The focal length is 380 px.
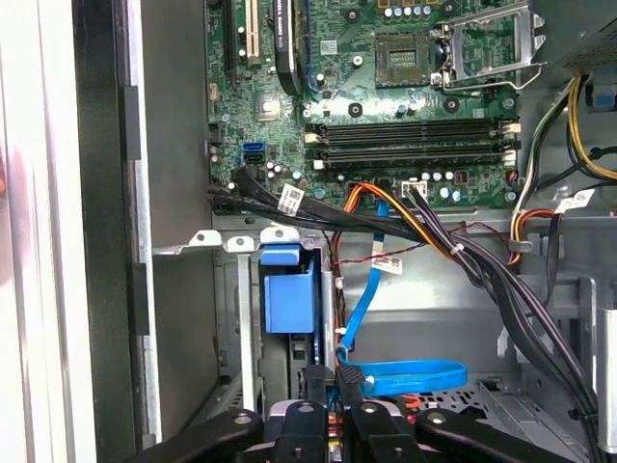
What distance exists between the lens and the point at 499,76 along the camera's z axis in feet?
0.963

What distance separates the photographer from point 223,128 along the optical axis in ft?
1.022

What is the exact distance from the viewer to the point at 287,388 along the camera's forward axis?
0.586ft

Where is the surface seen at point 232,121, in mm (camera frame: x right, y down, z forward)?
(-60, -94, 313)

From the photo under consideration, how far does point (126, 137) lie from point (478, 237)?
0.878 feet

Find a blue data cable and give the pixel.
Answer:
[405,371]

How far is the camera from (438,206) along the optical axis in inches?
11.92

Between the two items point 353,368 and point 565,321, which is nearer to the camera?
point 353,368

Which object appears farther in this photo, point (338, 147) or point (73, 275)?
point (73, 275)

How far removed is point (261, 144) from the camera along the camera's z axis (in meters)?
0.307

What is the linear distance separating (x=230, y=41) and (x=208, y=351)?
246 mm

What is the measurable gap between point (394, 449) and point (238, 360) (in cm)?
26.1

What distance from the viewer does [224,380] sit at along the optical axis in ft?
1.067

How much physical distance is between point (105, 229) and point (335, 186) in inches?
7.31

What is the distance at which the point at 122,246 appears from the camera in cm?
16.1

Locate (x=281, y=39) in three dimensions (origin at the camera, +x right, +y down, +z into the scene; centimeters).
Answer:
(-1.5, -12.4, 23.9)

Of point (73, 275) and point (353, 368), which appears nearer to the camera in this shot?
point (353, 368)

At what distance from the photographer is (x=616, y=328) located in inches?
6.16

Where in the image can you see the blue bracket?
(288, 295)
